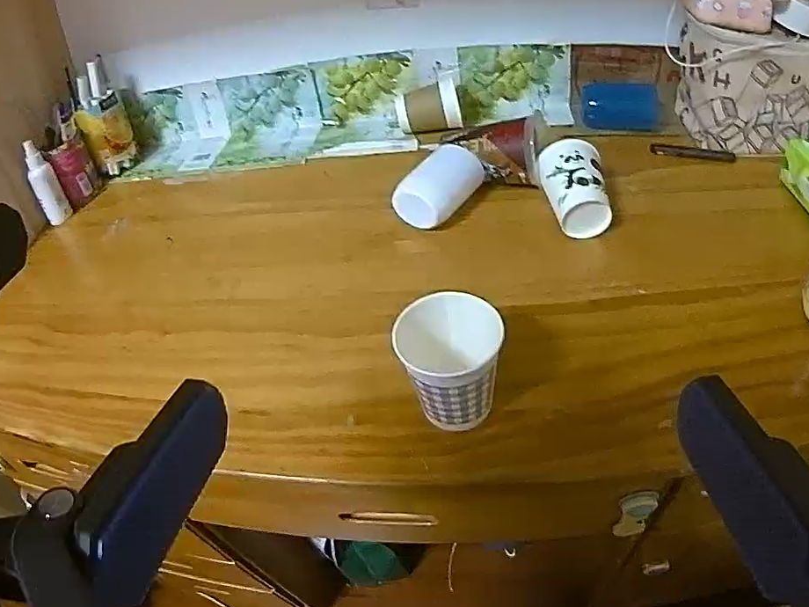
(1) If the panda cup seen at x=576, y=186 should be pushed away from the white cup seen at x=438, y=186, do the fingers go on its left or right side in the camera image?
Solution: Left.
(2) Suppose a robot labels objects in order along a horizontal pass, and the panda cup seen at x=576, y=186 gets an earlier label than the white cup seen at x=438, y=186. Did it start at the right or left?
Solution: Right.
